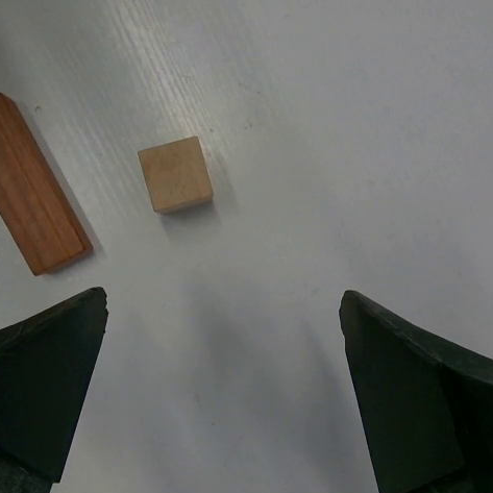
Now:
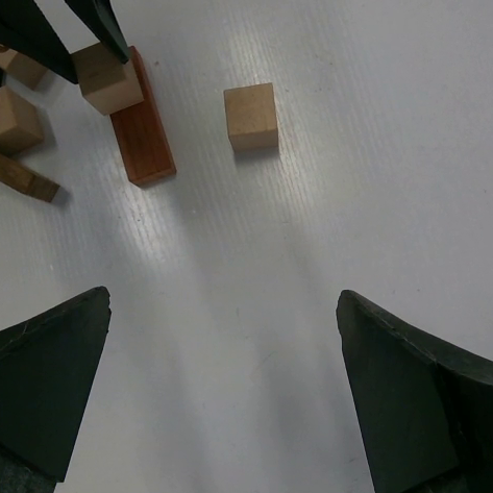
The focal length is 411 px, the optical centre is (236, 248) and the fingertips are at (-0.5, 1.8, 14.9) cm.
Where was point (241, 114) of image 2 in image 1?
[166, 181]
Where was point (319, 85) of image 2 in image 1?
[248, 121]
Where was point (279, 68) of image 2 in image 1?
[198, 103]
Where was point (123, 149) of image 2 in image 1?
[18, 237]
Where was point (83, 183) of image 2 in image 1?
out of view
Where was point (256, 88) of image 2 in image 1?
[179, 144]
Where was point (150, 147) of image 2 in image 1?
[54, 229]
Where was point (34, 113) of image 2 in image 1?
out of view
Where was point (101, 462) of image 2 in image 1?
out of view
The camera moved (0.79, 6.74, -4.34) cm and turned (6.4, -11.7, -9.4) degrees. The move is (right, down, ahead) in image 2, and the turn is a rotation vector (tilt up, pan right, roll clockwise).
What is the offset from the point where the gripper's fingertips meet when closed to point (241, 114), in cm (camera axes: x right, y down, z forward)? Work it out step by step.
In image 1: (166, 181)
Lens distortion: small
With the camera's turn undone = (166, 181) rotated by (-6.4, 11.7, 9.4) degrees = (259, 224)
Disparity in y = 224 − 114 = 110 px
Pixels from centre = 224 − 248 = -24 px
Depth = (focal length × move down − pixels from centre × move ahead) / disparity = (411 × 6.74 − (-24) × (-4.34)) / 110 = (2770.14 − 104.16) / 110 = 2665.98 / 110 = 24.2 cm
Right of the camera = (x − centre x) × depth / focal length = (241 − 236) × 24.2 / 411 = 0.3 cm
Down from the camera = (y − centre y) × depth / focal length = (114 − 248) × 24.2 / 411 = -7.9 cm
Offset = (right, down, depth) − fingertips = (0.3, -7.9, 24.2) − (-0.5, 1.8, 14.9) = (0.8, -9.7, 9.3) cm
Between the fingers? no
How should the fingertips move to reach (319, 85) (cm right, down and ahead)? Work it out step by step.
In image 1: (248, 121)
Lens distortion: small
With the camera's turn undone = (248, 121) rotated by (-6.4, 11.7, 9.4) degrees = (349, 177)
Disparity in y = 177 − 85 = 92 px
Pixels from centre = 177 − 248 = -71 px
Depth = (focal length × move down − pixels from centre × move ahead) / disparity = (411 × 6.74 − (-71) × (-4.34)) / 92 = (2770.14 − 308.14) / 92 = 2462 / 92 = 26.8 cm
Right of the camera = (x − centre x) × depth / focal length = (319 − 236) × 26.8 / 411 = 5.4 cm
Down from the camera = (y − centre y) × depth / focal length = (85 − 248) × 26.8 / 411 = -10.6 cm
Offset = (right, down, depth) − fingertips = (5.4, -10.6, 26.8) − (-0.5, 1.8, 14.9) = (5.9, -12.4, 11.9) cm
Between the fingers? no
